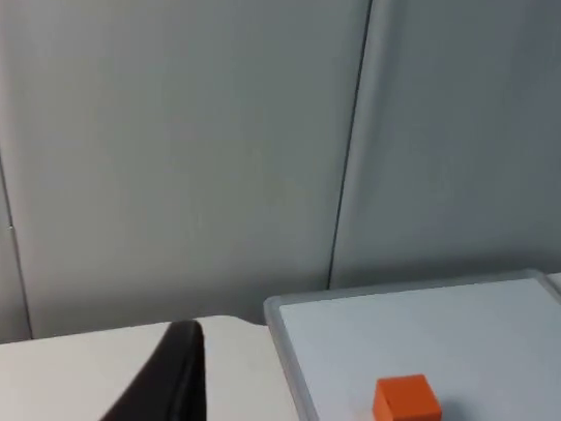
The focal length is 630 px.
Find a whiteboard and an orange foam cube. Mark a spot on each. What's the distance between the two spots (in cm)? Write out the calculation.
Whiteboard: pixel (483, 338), depth ≈ 77.7 cm
Orange foam cube: pixel (403, 397), depth ≈ 63.1 cm
Difference in the image plane ≈ 13.8 cm
Depth difference = 77.7 - 63.1 = 14.6 cm
Distance = √(difference in the image plane² + depth difference²) = √(13.8² + 14.6²) = 20.1 cm
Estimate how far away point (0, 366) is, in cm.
73.7
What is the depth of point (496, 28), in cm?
70.9
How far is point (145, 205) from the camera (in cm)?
75.4
